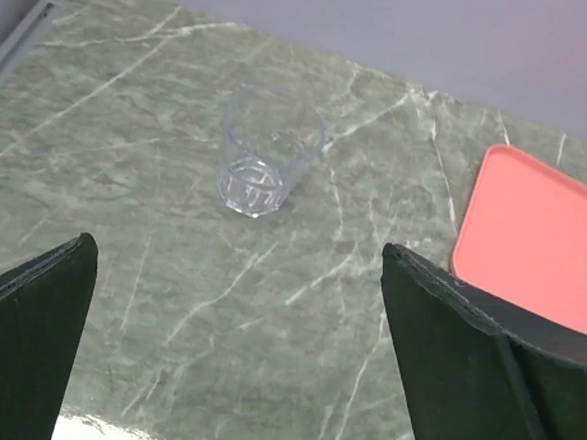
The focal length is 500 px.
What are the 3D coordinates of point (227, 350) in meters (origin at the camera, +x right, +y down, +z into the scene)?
(-0.050, 0.099, 0.383)

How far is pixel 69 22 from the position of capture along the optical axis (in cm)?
51.6

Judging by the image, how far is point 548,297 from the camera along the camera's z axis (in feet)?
1.633

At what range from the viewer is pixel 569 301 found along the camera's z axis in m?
0.503

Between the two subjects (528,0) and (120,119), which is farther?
(528,0)

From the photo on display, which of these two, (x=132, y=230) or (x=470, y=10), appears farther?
(x=470, y=10)

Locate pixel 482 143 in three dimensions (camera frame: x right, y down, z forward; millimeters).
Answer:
(222, -91, 600)

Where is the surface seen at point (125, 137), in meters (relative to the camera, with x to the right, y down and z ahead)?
(-0.158, -0.078, 0.458)

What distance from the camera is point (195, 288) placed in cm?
40.1

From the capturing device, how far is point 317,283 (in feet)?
1.430

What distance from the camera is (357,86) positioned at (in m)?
0.593

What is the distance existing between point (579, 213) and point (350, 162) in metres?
0.270

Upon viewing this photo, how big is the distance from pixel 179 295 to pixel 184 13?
1.173 ft

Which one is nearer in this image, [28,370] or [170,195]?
[28,370]

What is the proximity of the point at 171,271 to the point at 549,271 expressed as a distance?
37.1 cm

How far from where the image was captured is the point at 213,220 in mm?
439

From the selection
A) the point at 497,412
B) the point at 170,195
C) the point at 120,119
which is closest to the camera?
the point at 497,412

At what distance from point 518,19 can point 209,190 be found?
0.384 metres

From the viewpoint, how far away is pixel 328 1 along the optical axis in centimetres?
55.8

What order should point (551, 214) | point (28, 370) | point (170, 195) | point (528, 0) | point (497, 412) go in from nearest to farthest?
point (497, 412) → point (28, 370) → point (170, 195) → point (528, 0) → point (551, 214)

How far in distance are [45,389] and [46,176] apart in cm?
34.6

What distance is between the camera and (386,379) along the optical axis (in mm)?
409

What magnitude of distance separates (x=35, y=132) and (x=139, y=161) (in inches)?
3.85
